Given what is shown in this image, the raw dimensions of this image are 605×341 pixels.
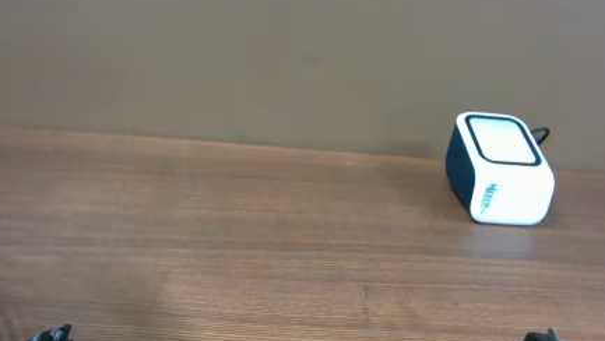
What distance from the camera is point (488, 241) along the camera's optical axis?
467mm

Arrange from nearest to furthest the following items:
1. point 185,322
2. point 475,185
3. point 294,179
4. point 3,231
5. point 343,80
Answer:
point 185,322
point 3,231
point 475,185
point 294,179
point 343,80

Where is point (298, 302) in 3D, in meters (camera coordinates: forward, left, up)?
(0.359, 0.004, -0.106)

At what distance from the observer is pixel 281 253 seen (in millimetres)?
416

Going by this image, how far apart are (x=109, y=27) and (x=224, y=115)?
176 mm

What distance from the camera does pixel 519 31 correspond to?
22.91 inches

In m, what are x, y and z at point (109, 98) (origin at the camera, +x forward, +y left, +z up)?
(0.601, 0.256, 0.095)

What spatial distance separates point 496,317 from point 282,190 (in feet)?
0.845

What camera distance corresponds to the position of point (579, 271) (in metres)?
0.435

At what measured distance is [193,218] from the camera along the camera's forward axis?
17.79 inches

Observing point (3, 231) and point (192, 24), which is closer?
point (3, 231)

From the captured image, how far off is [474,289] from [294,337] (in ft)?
0.566

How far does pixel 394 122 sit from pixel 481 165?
16.8 cm

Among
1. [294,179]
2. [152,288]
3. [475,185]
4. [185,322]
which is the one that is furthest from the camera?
[294,179]

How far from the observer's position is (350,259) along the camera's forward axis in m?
0.417

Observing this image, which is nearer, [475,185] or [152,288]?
[152,288]

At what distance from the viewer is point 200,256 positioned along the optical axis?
0.399 meters

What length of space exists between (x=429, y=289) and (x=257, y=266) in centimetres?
15.1

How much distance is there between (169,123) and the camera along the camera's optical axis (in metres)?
0.620

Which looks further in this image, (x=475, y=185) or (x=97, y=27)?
(x=97, y=27)

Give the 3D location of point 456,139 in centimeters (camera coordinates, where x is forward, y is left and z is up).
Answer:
(54.4, -18.2, 3.7)

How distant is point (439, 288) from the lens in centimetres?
39.2

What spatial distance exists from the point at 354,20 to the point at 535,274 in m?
0.354
